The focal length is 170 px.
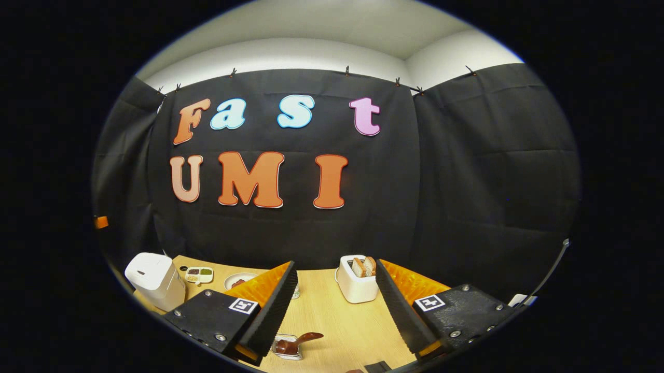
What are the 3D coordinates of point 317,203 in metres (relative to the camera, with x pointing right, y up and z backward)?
(-0.093, -0.083, -0.845)

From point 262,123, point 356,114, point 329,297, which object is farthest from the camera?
point 356,114

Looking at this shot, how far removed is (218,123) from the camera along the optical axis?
69.7 centimetres

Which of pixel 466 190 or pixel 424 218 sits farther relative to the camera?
pixel 424 218

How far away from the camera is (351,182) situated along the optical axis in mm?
871

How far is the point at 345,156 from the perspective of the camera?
85.4 cm

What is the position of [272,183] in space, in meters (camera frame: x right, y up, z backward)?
(-0.318, 0.037, -0.791)

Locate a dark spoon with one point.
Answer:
[301,341]

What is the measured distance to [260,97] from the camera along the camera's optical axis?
732mm

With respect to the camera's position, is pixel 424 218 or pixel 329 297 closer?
pixel 329 297

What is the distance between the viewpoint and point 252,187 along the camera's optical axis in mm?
772

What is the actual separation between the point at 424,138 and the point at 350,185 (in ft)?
1.948

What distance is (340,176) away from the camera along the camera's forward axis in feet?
2.811

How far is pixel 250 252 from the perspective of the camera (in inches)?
31.33

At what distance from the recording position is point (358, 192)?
0.882 metres

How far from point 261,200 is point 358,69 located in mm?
1199

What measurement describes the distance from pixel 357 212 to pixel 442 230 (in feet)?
1.599

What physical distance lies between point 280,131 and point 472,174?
983 millimetres
